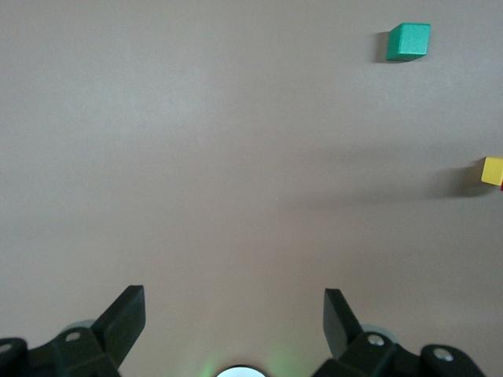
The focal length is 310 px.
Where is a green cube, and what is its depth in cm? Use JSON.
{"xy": [407, 42], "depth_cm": 50.9}
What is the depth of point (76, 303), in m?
0.678
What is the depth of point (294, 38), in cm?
55.1
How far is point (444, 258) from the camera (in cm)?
64.2
